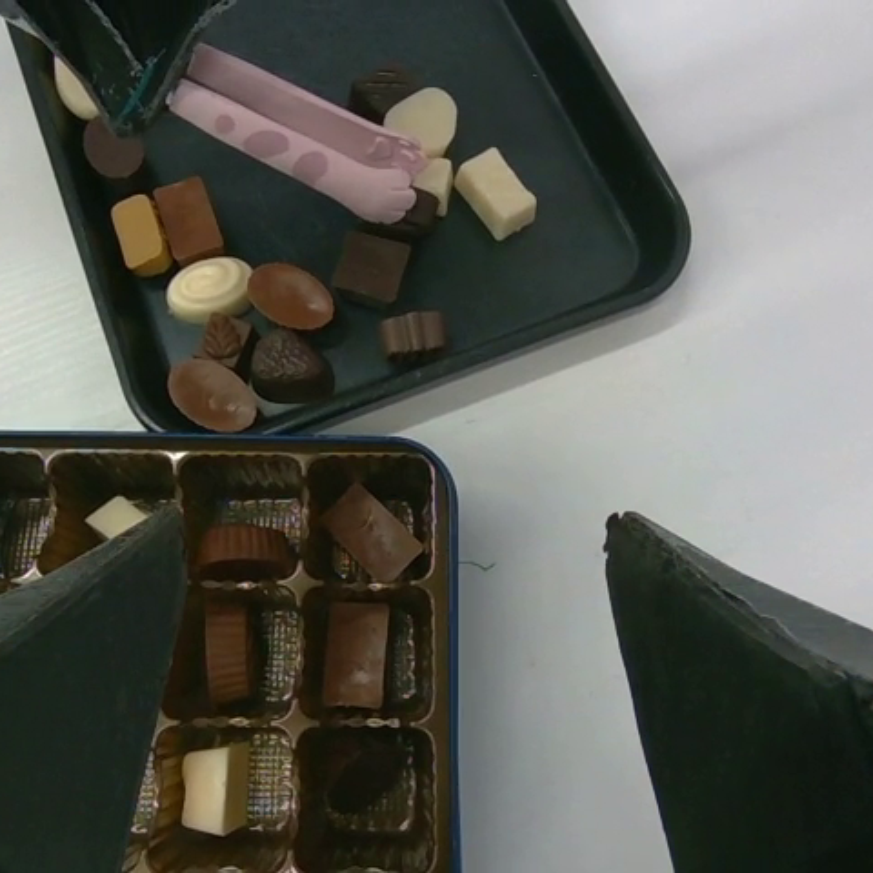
Query: How far does the hand have to reach forward to get level with the dark tray at x=521, y=290? Use a full sentence.
Result: Projected onto the approach axis, the distance from the fingertips to the dark tray at x=521, y=290 comes to 0.181 m.
Query: How far does the arm still need to advance before the fingertips are even with the chocolate at x=290, y=295? Use a full sentence.
Result: The forward distance from the fingertips along the tool axis to the chocolate at x=290, y=295 is 0.162 m.
Query: teleop check: sideways distance from claw to the dark tray at x=521, y=290? Use a full sentence.
Result: Laterally, the dark tray at x=521, y=290 lies away from the gripper tips by 0.053 m right.
